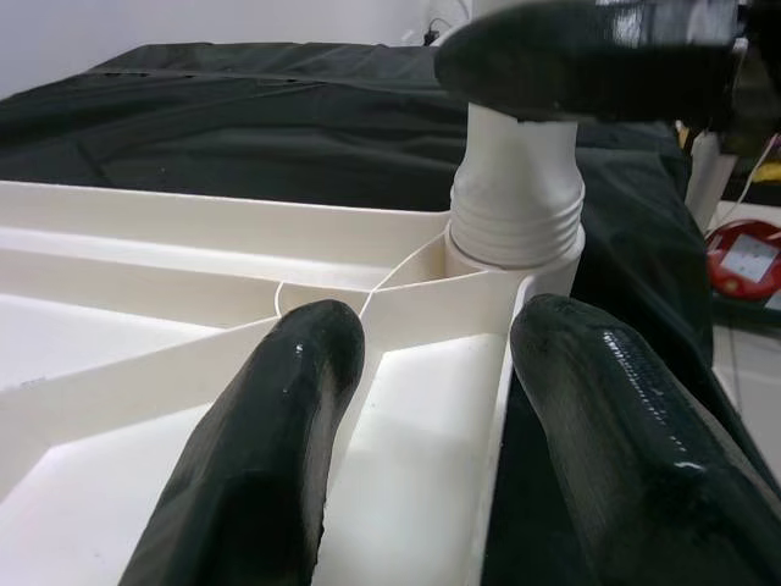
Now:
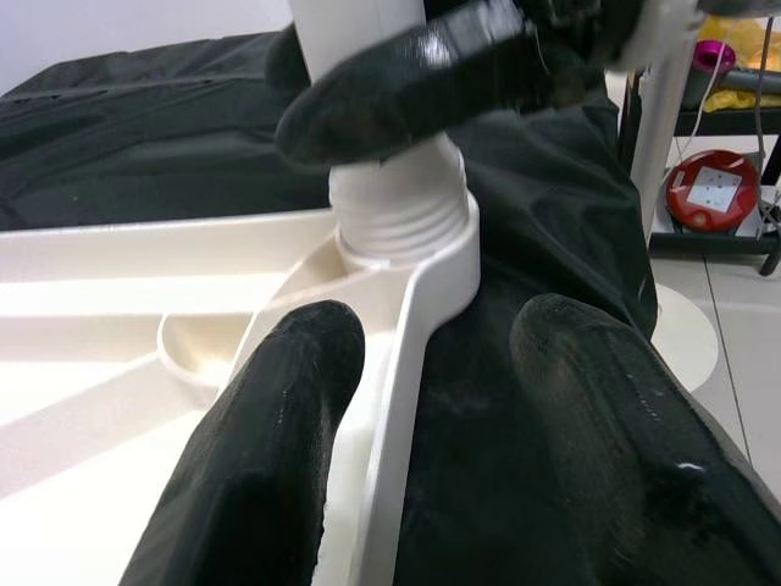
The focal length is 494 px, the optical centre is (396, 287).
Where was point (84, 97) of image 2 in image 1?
[173, 78]
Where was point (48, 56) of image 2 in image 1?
[139, 38]
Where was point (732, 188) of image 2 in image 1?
[768, 259]
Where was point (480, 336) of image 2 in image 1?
hidden
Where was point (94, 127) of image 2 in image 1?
[183, 107]
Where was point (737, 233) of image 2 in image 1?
[767, 305]
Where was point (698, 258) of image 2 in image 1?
[724, 323]
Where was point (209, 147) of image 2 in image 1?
[293, 140]
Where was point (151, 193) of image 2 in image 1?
[238, 175]
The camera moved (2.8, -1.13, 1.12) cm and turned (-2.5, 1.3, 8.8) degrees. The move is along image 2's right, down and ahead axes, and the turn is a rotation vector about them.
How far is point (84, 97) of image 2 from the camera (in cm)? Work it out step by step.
Same point in image 1: (173, 78)
Lens distortion: small
With the camera's turn undone = (173, 78) rotated by (2.5, -1.3, -8.8) degrees = (123, 89)
Shift in x = 123 - 84 = 39 px
Pixels from centre = 123 - 396 = -273 px
Depth = (focal length * move right - pixels from centre * move ahead) / shift = (494 * 2.8 - (-273) * 1.12) / 39 = (1383.2 - (-305.76)) / 39 = 1688.96 / 39 = 43.3 cm
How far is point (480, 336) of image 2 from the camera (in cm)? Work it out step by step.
Same point in image 1: hidden, so can't triangulate
Depth by eye: about 18.2 cm
